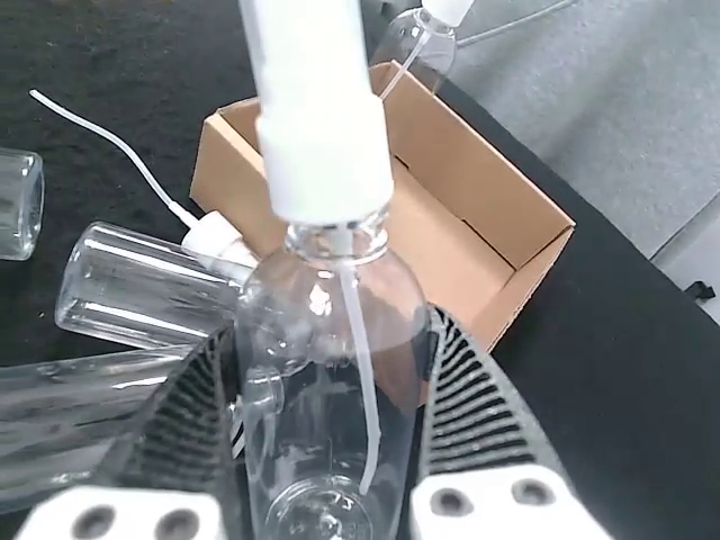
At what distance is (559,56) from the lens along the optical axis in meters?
0.532

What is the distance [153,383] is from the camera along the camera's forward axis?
0.176 metres

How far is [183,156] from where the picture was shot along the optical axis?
0.920 ft

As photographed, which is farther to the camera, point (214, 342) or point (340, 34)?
point (214, 342)

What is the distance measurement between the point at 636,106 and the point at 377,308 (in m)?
0.549

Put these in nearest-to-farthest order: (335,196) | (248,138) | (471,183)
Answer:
(335,196)
(248,138)
(471,183)

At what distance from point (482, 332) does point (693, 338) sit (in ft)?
0.747

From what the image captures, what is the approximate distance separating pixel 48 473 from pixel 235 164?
0.135 m

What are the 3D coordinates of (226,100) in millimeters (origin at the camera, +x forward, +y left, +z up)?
(328, 82, 105)

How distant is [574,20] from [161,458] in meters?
0.564

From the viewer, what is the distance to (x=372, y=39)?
48.3cm

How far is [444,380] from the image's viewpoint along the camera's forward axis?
10.6 cm

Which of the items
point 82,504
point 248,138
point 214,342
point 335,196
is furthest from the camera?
point 248,138

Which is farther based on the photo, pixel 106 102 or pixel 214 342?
pixel 106 102

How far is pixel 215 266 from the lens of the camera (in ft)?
0.719

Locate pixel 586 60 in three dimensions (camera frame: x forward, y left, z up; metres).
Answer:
(0.526, -0.238, 0.209)

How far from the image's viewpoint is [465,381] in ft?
0.340

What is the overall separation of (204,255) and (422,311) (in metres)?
0.131

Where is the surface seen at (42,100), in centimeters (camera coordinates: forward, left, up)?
(26.4, 16.1, 8.4)

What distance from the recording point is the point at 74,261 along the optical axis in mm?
183

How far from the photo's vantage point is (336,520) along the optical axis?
5.02 inches

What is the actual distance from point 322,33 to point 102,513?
3.15 inches
